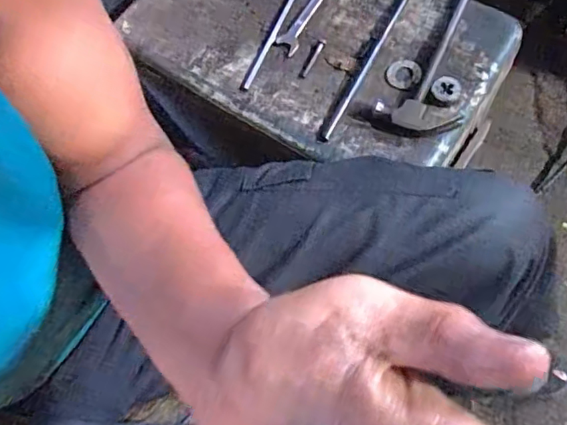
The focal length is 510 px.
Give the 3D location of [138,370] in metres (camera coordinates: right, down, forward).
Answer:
(-0.125, 0.137, 0.477)

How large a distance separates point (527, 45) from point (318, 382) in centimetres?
114.6

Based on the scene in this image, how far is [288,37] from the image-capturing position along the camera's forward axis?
0.679m

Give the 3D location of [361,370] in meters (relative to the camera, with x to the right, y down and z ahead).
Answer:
(0.026, 0.051, 0.169)

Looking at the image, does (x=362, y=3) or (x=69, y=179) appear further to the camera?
(x=362, y=3)

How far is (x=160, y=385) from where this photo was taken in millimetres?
499

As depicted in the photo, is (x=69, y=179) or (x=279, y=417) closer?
(x=279, y=417)

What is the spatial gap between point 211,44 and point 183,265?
0.498 m

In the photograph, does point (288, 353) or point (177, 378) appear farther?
point (177, 378)

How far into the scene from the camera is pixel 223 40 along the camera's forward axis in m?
0.698

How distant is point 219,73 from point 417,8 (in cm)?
28.1

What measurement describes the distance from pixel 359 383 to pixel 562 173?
91.8cm

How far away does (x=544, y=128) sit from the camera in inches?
38.48

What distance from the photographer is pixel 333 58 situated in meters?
0.663

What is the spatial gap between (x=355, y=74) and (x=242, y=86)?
147 millimetres

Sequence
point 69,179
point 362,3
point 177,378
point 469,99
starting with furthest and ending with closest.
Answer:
point 362,3
point 469,99
point 69,179
point 177,378

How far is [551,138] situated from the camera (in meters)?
0.966

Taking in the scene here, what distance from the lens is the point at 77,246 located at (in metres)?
0.352

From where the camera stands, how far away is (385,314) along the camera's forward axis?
0.170 metres

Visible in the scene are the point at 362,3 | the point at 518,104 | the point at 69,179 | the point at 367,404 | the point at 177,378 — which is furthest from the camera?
the point at 518,104

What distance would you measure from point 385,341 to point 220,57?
58.6 cm

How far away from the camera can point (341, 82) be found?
648 mm

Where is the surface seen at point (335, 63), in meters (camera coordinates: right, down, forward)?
(0.069, -0.196, 0.658)
